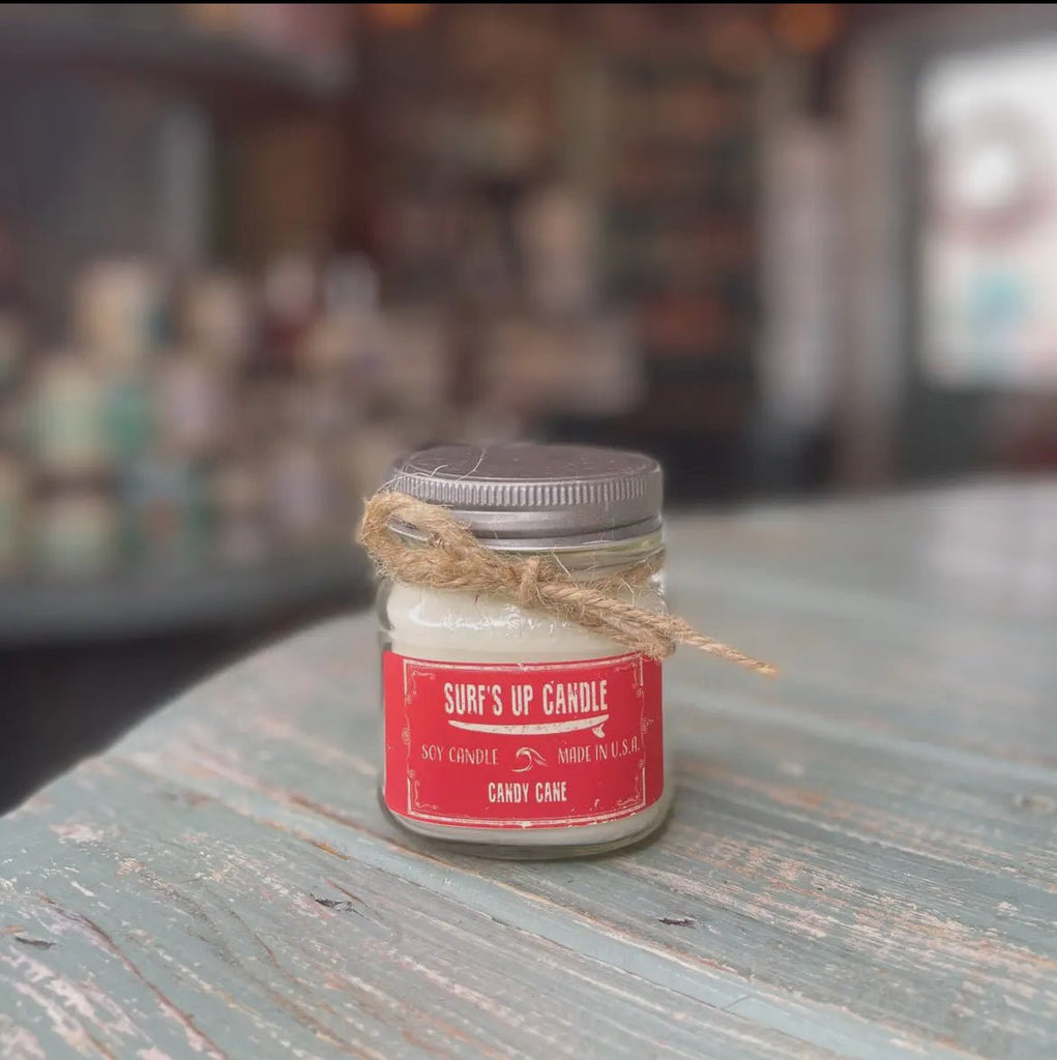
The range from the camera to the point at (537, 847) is 42.4 cm.
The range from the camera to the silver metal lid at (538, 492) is 41.0 cm.
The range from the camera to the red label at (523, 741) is 41.5 cm.
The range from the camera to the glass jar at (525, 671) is 41.3 cm.
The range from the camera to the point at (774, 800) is 46.6 cm.
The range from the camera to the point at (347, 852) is 43.2 cm.
